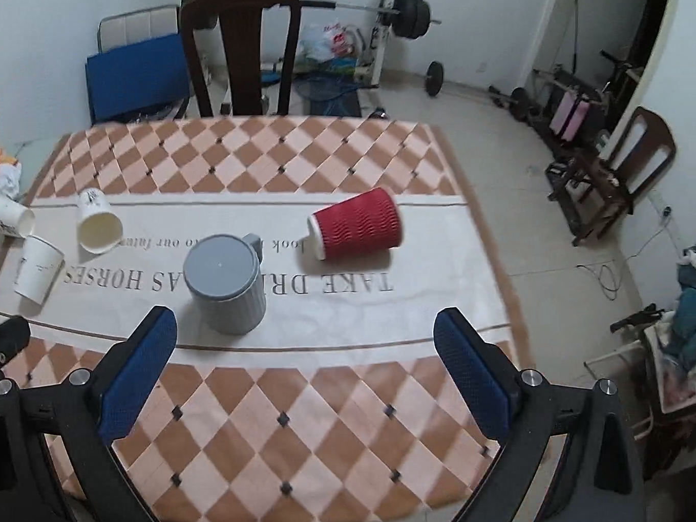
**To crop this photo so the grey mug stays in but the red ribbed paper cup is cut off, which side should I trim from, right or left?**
right

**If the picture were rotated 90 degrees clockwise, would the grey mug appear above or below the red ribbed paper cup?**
above

